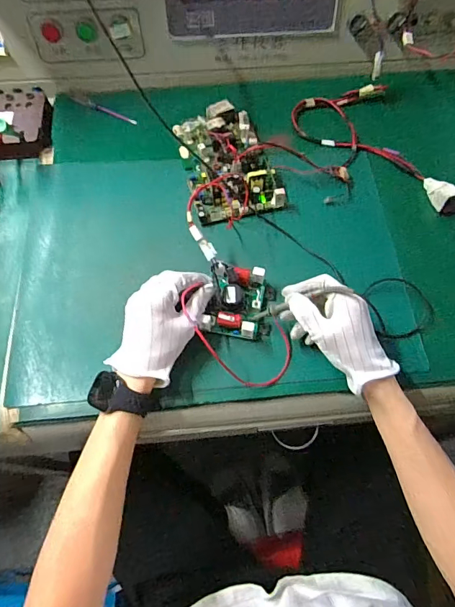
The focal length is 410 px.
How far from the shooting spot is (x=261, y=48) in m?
0.665

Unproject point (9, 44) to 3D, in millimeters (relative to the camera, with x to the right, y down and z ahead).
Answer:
(-332, -395, 637)

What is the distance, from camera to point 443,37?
0.657 meters

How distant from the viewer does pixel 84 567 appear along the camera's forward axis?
37.3 centimetres

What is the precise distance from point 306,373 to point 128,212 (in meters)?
0.323

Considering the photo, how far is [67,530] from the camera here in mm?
380

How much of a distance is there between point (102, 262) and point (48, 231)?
93mm

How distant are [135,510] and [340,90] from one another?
788 mm

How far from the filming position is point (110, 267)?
541 mm

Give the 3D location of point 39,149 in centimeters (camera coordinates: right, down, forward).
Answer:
(-28.3, -23.2, 62.6)

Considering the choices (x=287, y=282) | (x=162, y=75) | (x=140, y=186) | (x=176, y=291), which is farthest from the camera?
(x=162, y=75)

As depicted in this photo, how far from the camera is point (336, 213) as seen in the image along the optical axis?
1.937 ft

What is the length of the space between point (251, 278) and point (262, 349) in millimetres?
90

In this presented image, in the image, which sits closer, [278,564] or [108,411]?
[108,411]

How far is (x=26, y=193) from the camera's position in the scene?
0.604m

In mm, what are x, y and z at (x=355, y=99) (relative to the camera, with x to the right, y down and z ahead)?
(210, -335, 668)

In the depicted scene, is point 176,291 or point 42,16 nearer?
point 176,291

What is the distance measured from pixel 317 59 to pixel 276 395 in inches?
22.07

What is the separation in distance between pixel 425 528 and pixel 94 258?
1.629 feet

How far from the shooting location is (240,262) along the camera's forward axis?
1.795ft

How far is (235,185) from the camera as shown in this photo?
578mm

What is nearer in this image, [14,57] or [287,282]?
[287,282]

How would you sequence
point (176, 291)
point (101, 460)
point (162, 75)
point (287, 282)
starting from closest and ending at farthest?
point (101, 460), point (176, 291), point (287, 282), point (162, 75)
